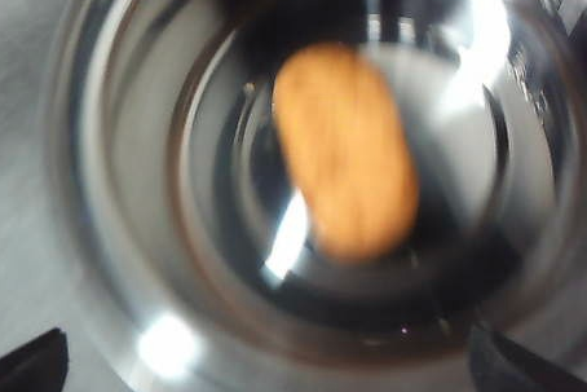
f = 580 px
[request] To grasp the potato, what opening width is needed (mm)?
[reply] 51
[request] So how long's the potato (mm)?
[reply] 99
[request] Where along the depth axis is the potato, counting from the camera (mm)?
[reply] 238
